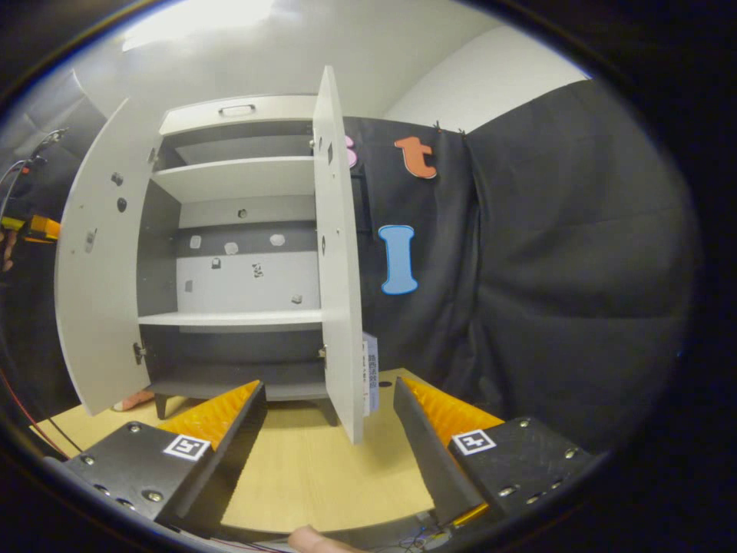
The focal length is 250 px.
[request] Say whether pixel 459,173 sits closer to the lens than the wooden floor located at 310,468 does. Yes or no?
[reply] no
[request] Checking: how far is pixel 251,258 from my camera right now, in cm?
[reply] roughly 75.4 cm
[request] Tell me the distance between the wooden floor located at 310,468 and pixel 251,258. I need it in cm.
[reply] roughly 72.1 cm
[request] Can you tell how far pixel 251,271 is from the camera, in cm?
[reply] roughly 75.2 cm
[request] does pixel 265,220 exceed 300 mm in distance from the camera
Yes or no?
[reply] yes
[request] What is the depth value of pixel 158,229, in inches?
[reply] roughly 19.9 in
